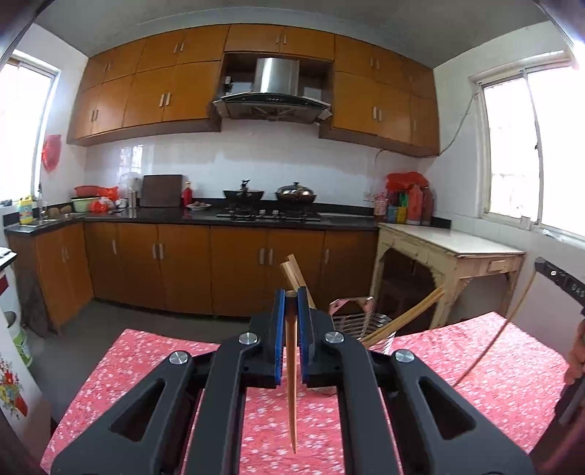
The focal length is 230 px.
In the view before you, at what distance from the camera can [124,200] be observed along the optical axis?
1.606 m

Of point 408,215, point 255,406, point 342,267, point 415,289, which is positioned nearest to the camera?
point 255,406

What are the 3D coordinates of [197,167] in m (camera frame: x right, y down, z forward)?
(-0.808, -0.602, 1.749)

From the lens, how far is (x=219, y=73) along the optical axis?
4.217ft

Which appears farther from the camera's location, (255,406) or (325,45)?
(325,45)

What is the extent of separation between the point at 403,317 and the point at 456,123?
6.445 feet

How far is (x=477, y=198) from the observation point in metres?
1.274

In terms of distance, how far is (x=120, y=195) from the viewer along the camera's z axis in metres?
1.600

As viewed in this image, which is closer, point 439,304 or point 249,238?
point 439,304

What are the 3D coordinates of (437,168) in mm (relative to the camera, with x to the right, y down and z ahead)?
(1356, -644, 1725)

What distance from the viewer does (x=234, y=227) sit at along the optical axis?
1352 millimetres

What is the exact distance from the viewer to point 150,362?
331 mm

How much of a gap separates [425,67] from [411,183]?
127.3 centimetres

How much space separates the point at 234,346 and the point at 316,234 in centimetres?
137.9

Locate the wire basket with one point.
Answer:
(356, 323)

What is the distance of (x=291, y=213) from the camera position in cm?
163.0

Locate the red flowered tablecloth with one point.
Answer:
[493, 384]

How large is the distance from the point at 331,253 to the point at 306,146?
976 millimetres

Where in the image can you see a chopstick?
(291, 384)

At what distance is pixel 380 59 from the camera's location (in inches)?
54.82
